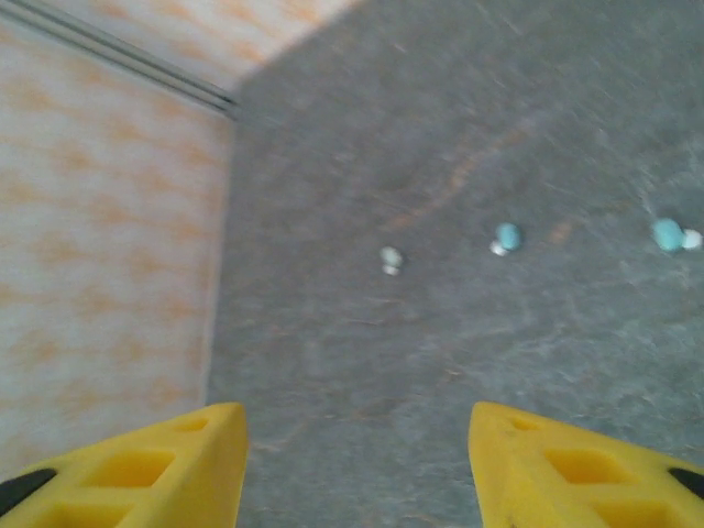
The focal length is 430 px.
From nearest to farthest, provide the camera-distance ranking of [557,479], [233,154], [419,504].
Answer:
1. [557,479]
2. [419,504]
3. [233,154]

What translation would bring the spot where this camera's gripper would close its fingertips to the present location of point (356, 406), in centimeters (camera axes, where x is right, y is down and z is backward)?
(0.0, 12.0, -36.3)

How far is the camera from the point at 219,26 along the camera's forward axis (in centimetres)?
64.6

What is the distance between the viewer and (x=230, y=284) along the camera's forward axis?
26.64 inches

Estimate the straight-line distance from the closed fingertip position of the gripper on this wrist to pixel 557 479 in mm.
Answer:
43

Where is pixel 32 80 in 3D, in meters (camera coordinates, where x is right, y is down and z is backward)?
(-0.473, -0.262, -0.623)

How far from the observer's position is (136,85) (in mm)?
729

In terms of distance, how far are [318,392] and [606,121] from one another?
392 mm

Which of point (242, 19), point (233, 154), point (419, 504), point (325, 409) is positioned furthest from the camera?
point (233, 154)

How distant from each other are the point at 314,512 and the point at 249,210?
425mm

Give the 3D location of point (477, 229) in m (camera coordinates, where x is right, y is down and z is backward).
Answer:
(0.110, -0.028, -0.390)

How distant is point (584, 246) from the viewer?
0.325 m

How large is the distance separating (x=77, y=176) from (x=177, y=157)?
0.168 meters

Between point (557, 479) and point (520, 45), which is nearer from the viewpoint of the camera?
point (557, 479)

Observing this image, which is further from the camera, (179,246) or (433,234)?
(179,246)

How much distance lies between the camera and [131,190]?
2.330 feet

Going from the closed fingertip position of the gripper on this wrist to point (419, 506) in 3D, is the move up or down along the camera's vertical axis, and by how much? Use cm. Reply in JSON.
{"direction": "down", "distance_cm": 18.8}

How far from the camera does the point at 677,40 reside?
0.303 meters

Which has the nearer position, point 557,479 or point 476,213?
point 557,479

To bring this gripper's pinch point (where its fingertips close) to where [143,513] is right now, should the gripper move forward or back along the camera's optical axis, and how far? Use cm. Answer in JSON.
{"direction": "back", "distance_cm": 3.9}

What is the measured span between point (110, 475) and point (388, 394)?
0.382 metres

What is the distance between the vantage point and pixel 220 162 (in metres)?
0.831

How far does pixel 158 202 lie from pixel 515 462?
778mm

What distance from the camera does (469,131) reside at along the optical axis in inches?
16.26

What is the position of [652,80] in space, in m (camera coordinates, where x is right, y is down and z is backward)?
(0.216, -0.131, -0.310)

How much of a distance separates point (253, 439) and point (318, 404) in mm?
141

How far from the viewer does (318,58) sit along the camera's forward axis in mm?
605
